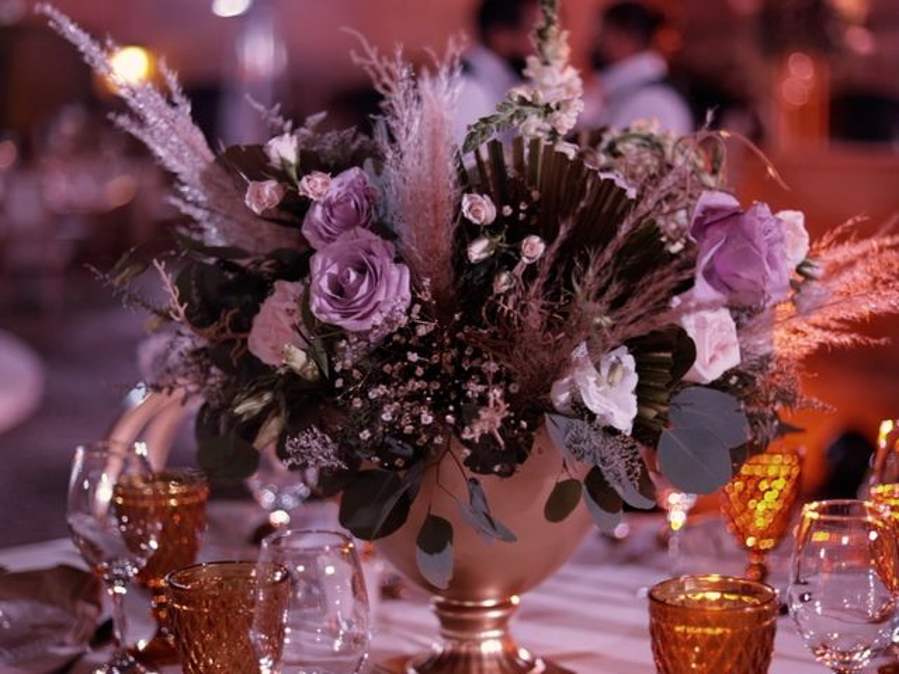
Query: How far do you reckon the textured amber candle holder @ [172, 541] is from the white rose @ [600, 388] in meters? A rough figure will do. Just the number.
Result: 0.4
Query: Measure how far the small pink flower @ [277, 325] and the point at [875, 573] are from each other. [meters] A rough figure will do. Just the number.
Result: 0.5
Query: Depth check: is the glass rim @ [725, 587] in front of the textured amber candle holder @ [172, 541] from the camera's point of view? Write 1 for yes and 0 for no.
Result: 1
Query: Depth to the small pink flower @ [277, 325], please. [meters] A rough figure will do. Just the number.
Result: 1.6
